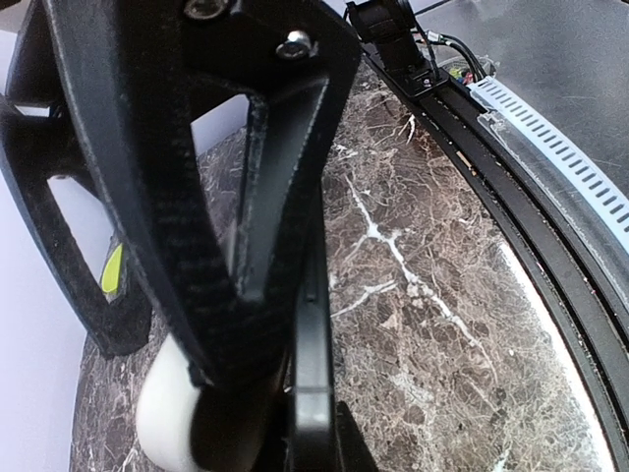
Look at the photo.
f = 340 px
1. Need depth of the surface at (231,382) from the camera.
0.052 metres.
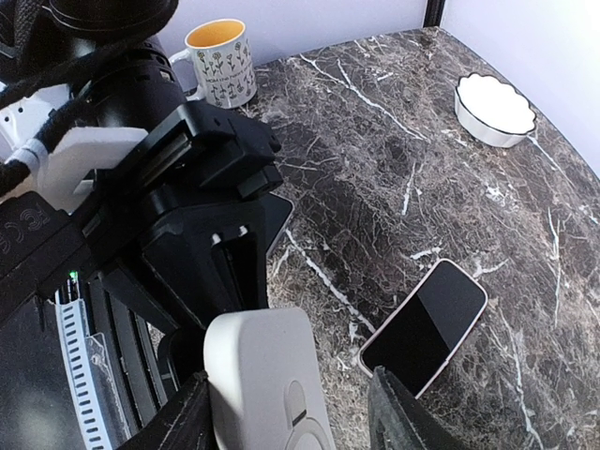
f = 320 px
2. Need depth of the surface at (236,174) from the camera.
0.123 metres.
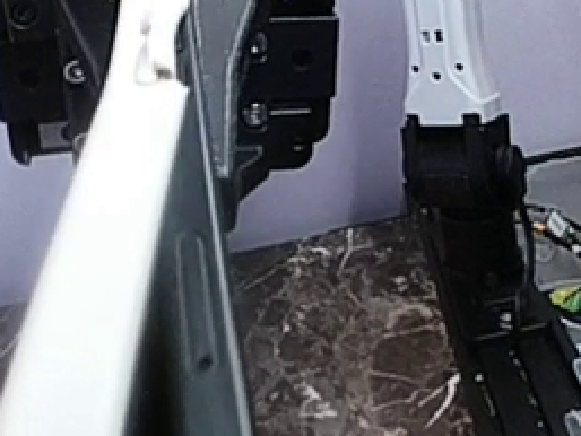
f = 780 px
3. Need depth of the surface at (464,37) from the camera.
0.529 metres.
